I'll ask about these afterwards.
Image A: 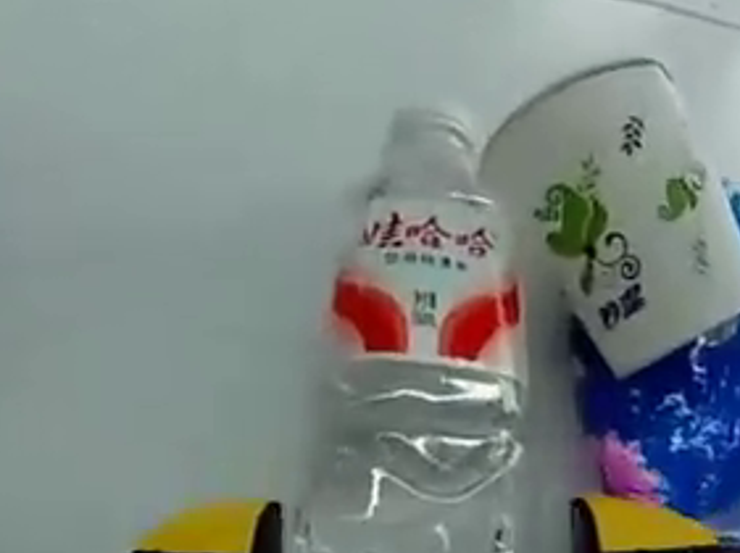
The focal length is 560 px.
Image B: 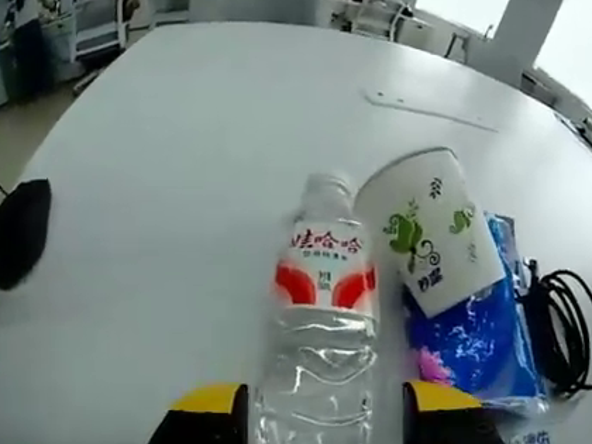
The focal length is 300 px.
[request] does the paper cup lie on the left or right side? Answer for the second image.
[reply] right
